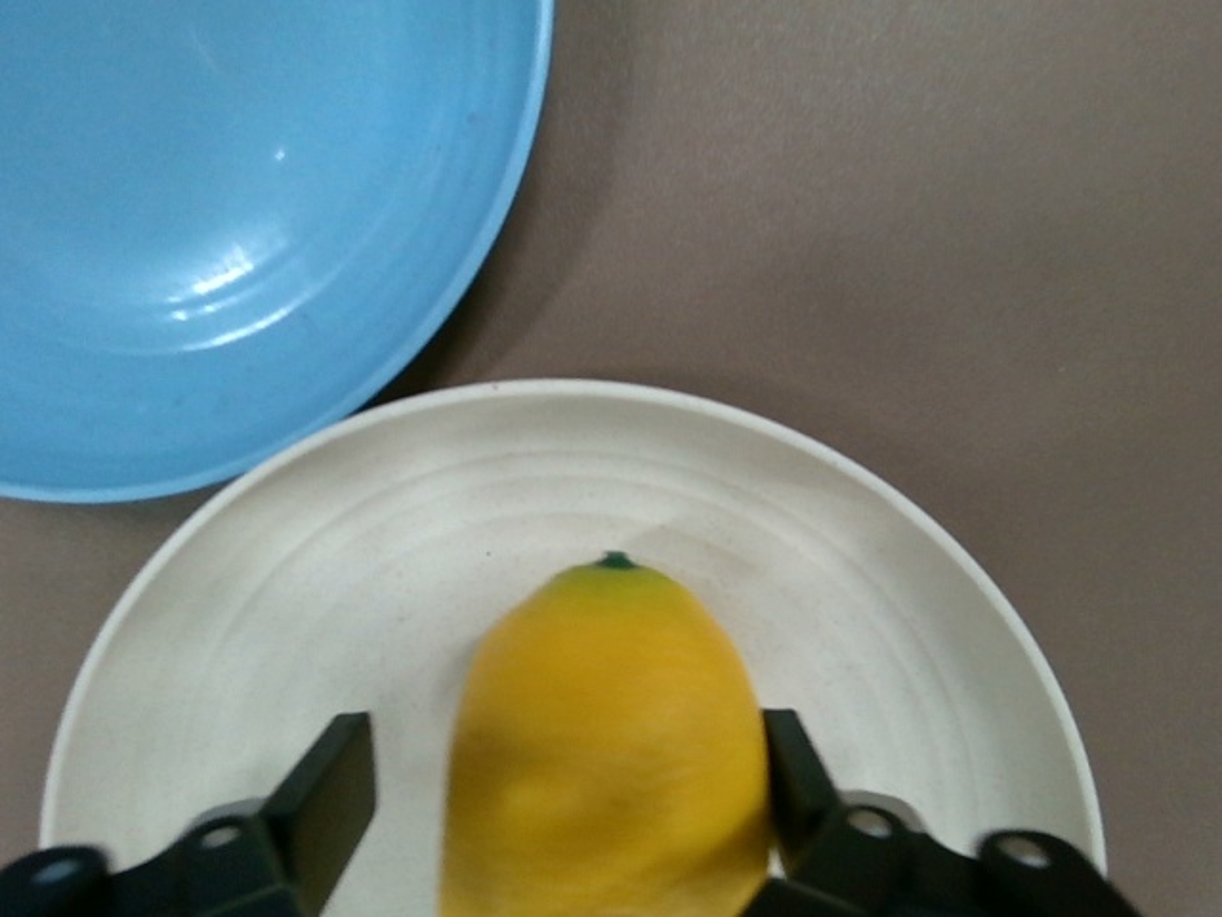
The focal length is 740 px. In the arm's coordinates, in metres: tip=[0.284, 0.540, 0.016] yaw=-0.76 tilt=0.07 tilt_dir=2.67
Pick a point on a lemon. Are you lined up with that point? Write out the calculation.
Lemon: pixel (608, 747)
Going straight down, the gripper lands at: (567, 730)
Offset right in the picture ≈ 0.012 m
Offset up in the picture ≈ 0.017 m, ignoring height (the point only appears below the landing spot because of the viewpoint)
Picture right, in the arm's axes = (cos(yaw), sin(yaw)) = (cos(-0.76), sin(-0.76)) = (0.725, -0.689)
Picture up, in the arm's axes = (-sin(yaw), cos(yaw)) = (0.689, 0.725)
Move = offset right × picture right + offset up × picture up = 0.012 × (0.725, -0.689) + 0.017 × (0.689, 0.725) = (0.020, 0.004) m
New position = tip + move = (0.284, 0.540) + (0.020, 0.004) = (0.304, 0.544) m
Distance to move = √(0.020² + 0.004²) = 0.02040 m
Lined up (within 0.02 m)? 0.02040 ≥ 0.02, so no
